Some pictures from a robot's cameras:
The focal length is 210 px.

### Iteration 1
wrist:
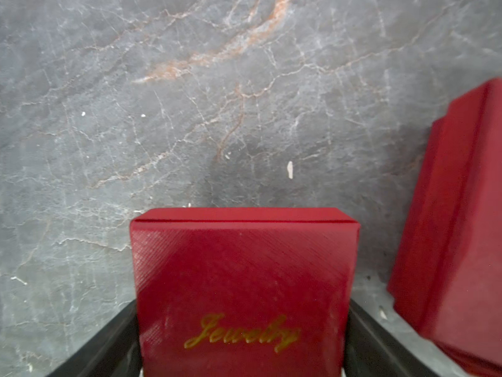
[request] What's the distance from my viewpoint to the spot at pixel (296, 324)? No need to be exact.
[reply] 76 mm

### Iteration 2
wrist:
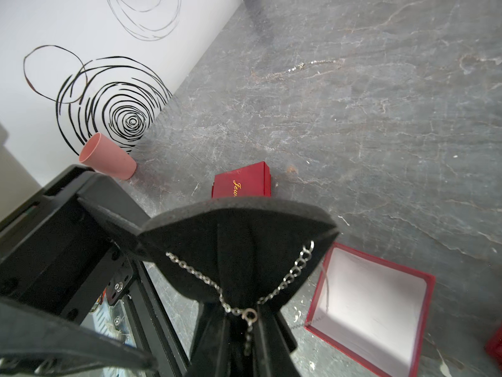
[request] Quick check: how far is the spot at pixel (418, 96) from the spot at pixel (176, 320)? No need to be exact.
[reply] 423 mm
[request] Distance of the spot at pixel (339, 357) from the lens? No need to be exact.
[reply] 201 mm

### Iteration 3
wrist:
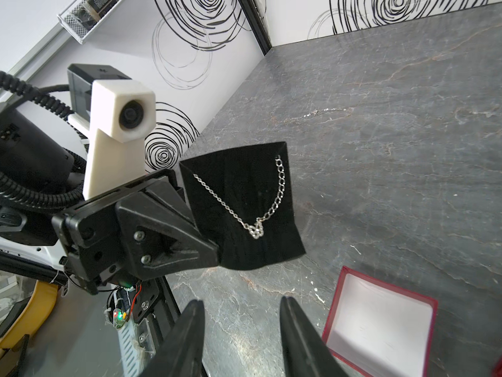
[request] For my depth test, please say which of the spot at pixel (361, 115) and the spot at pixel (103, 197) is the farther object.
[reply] the spot at pixel (361, 115)
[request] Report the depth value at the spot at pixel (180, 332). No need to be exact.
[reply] 71 mm

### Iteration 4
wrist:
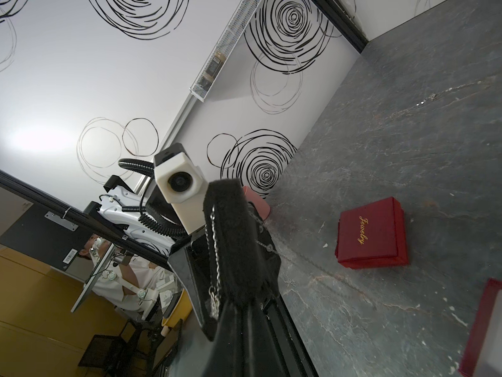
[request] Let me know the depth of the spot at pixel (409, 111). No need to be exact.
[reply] 413 mm
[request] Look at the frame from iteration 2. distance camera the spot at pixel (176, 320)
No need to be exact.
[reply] 297 mm
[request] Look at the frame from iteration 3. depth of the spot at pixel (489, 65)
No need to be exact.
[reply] 316 mm
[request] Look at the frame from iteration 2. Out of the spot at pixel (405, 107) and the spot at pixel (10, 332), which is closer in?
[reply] the spot at pixel (10, 332)
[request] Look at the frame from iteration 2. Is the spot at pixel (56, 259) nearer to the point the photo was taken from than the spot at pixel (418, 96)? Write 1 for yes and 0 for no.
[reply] 1
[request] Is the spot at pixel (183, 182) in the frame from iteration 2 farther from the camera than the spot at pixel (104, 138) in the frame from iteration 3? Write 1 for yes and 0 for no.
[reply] 1
